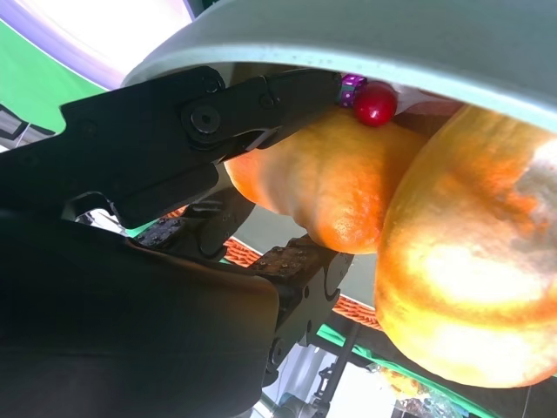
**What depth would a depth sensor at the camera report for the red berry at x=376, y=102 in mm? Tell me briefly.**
From the viewpoint of this photo, the red berry at x=376, y=102 is 102 millimeters away.

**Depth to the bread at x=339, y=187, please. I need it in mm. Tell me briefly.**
In this image, the depth of the bread at x=339, y=187 is roughly 105 millimeters.

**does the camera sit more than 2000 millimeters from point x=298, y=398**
Nope

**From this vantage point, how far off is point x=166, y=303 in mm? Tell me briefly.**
Seen from the camera, point x=166, y=303 lies at a depth of 61 millimeters.

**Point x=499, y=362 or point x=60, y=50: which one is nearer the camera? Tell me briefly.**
Comparing point x=499, y=362 and point x=60, y=50, the smaller distance from the camera belongs to point x=499, y=362.

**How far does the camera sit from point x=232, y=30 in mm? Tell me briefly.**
The range from the camera to point x=232, y=30 is 65 millimeters.

